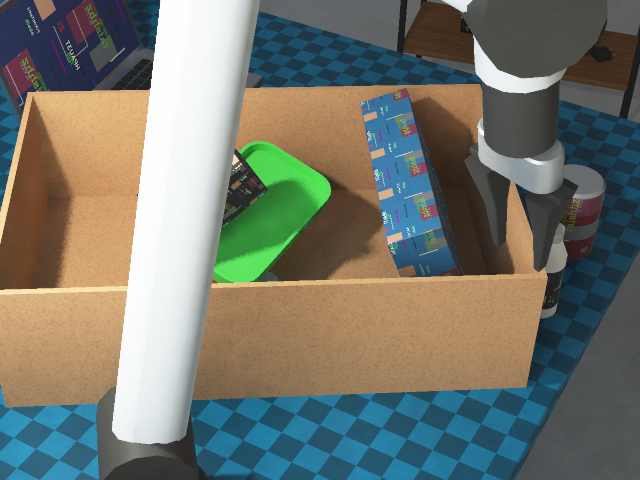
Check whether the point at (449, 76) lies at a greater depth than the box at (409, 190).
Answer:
yes
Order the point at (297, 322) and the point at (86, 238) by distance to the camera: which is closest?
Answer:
point at (297, 322)
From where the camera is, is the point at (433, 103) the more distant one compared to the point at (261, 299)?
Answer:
yes
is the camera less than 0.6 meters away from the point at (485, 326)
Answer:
no
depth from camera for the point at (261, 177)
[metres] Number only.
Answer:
1.48
